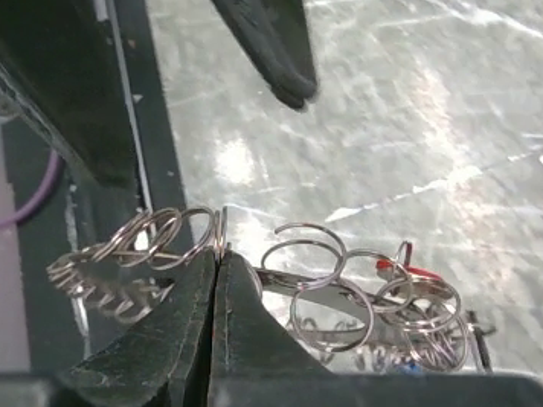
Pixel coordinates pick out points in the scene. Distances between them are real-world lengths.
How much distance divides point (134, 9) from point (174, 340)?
52.6cm

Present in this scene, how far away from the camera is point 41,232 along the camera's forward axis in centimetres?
50.4

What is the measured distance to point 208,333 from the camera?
99mm

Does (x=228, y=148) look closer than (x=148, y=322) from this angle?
No

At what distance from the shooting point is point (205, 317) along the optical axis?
0.10 m

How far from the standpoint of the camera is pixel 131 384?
0.07m

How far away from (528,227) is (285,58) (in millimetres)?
342

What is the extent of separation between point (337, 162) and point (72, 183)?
0.23 m

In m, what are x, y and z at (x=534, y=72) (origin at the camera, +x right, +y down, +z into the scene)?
(0.185, -0.093, 0.430)

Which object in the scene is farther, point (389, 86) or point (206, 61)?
point (206, 61)

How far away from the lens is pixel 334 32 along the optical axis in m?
0.49

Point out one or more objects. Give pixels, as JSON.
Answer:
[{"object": "keys", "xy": [365, 301]}]

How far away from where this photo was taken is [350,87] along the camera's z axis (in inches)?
18.42

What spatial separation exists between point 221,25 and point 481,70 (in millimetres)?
221

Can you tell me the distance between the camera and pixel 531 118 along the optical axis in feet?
1.38

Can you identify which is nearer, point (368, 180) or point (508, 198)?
point (508, 198)

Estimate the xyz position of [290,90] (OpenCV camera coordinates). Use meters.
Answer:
(0.003, -0.020, 0.107)

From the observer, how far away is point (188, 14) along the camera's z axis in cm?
53.8
